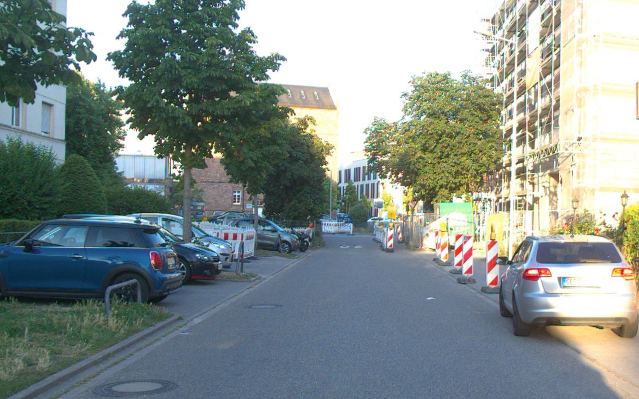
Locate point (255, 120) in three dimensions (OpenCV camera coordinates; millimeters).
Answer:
(-1694, -2021, 21811)

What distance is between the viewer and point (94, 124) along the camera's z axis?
194ft

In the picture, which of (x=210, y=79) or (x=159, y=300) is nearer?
(x=159, y=300)

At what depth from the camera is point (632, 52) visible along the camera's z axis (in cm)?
3505

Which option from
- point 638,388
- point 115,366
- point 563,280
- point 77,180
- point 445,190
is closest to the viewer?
point 638,388

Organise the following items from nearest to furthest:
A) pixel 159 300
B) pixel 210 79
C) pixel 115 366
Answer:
pixel 115 366, pixel 159 300, pixel 210 79

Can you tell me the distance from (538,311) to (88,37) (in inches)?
256

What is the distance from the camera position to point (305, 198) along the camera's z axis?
163 ft

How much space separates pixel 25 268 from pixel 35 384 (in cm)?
656

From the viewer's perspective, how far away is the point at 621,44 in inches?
1343

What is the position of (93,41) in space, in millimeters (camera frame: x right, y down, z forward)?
(-2310, -1551, 8504)

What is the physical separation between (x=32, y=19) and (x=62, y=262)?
6.17 meters

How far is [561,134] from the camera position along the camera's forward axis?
35.5 metres

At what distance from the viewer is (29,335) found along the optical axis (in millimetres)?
10291

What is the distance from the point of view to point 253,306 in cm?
1557

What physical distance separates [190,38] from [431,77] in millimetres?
30850

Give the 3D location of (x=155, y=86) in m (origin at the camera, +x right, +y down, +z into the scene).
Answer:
(-4.26, -2.82, 21.48)

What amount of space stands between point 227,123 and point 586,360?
14.5 metres

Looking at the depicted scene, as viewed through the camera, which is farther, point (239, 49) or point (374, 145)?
point (374, 145)

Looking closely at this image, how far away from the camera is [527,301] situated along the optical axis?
10941 millimetres

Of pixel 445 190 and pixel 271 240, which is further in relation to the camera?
pixel 445 190

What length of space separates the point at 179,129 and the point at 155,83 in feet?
5.98

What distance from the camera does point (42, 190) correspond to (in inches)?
1115
